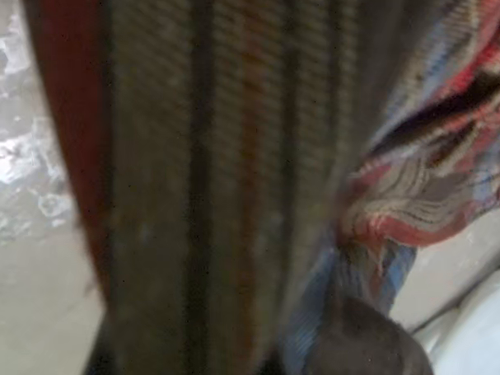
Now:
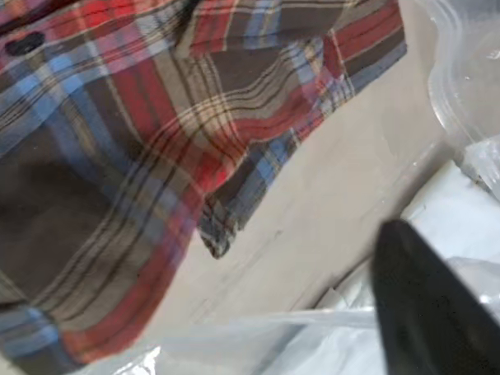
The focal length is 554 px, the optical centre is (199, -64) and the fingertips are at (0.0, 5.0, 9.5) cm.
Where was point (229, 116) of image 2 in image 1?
[386, 214]
